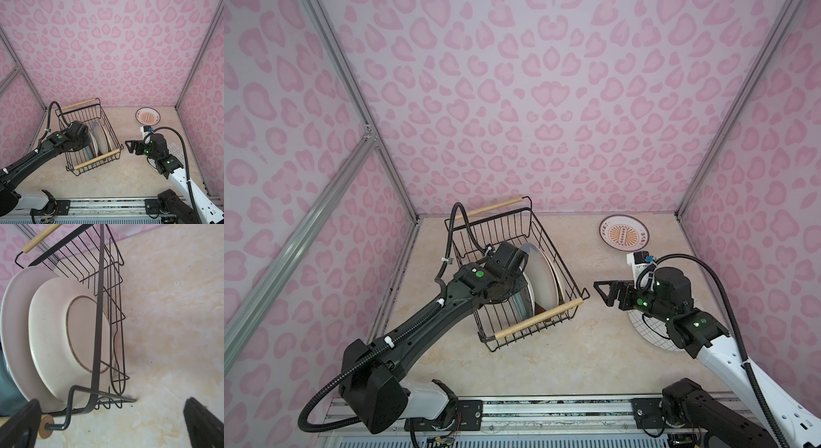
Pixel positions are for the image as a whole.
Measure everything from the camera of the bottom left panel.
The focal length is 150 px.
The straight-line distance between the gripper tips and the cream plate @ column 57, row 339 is 0.128 m.
